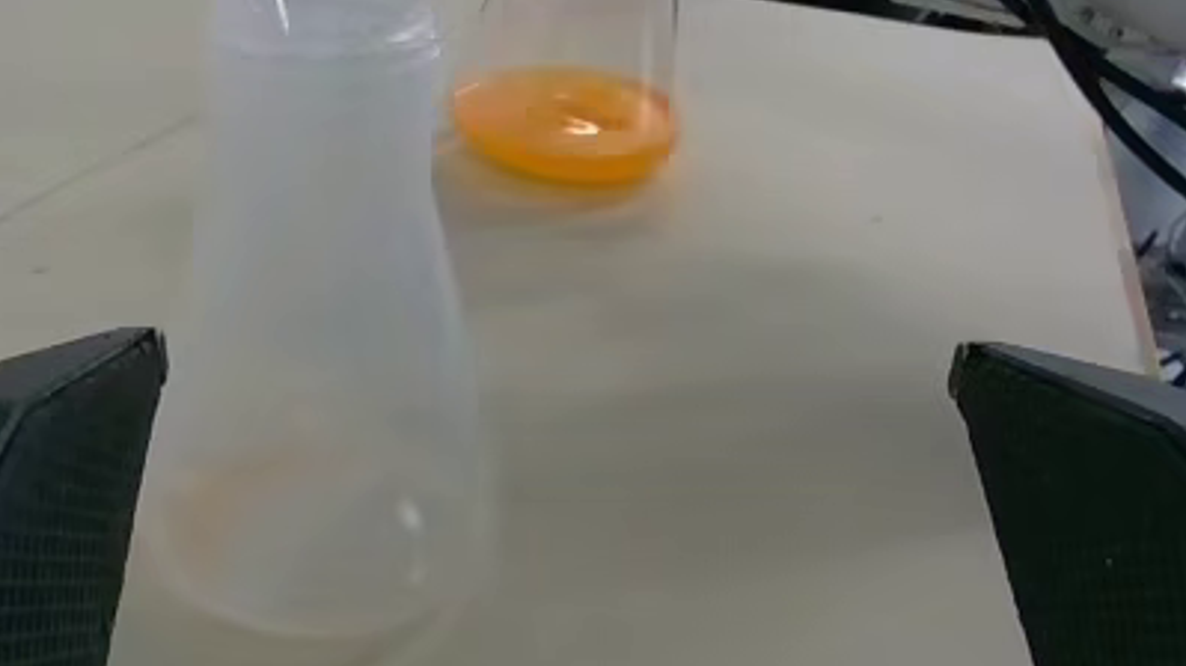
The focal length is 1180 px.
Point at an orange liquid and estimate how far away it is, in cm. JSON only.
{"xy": [560, 126], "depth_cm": 42.2}
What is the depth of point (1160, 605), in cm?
7.2
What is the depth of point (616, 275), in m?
0.385
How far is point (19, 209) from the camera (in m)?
0.410
